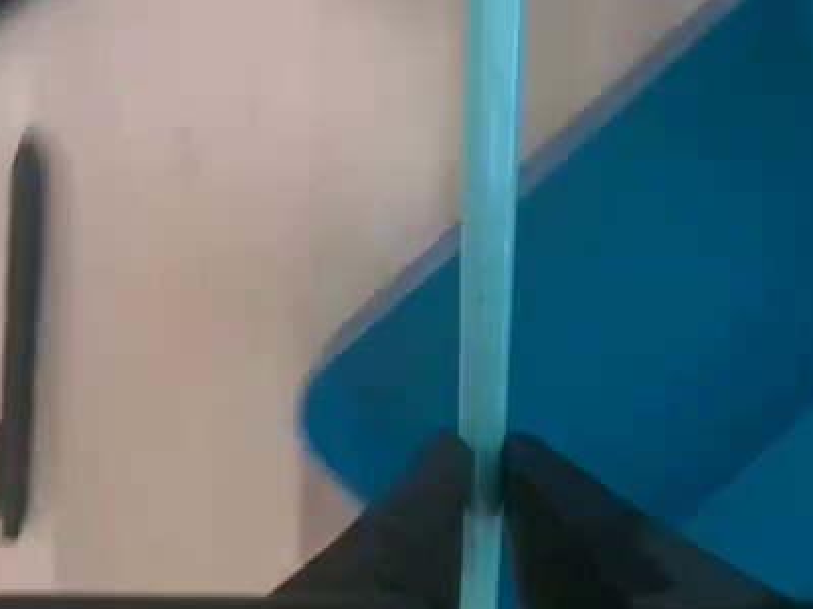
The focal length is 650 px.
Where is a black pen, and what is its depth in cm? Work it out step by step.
Position in the image: (13, 433)
Edges: (7, 541), (29, 135)
Span in pixels = sqrt((29 - 7)^2 + (541 - 135)^2) = 407 px
Actual span: about 15.0 cm
Depth = focal length * actual span / span in pixels = 650 * 15.0 / 407 = 24.0 cm
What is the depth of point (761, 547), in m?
0.261
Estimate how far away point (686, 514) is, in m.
0.295
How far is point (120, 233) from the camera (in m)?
0.233
